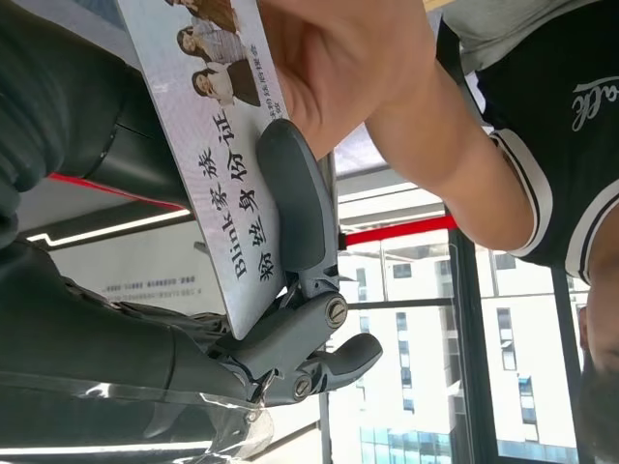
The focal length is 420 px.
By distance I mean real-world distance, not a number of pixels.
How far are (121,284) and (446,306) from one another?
299.1cm

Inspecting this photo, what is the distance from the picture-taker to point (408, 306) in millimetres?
3808

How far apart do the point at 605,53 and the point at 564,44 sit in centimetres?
6.3

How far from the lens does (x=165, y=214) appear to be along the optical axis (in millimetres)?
3891

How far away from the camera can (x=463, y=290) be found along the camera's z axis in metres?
3.372

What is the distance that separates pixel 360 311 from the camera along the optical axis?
156.34 inches

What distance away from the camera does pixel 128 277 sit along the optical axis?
3887 millimetres

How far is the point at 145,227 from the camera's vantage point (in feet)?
12.971

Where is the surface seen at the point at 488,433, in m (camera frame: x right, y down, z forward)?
(1.371, 1.540, 3.133)

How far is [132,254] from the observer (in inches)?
154.71

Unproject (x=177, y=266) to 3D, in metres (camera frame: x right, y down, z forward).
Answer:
(-1.173, 0.307, 3.702)

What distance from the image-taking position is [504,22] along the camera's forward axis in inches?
28.44

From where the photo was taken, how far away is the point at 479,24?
0.750m

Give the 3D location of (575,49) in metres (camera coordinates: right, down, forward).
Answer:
(0.423, -0.289, 0.659)
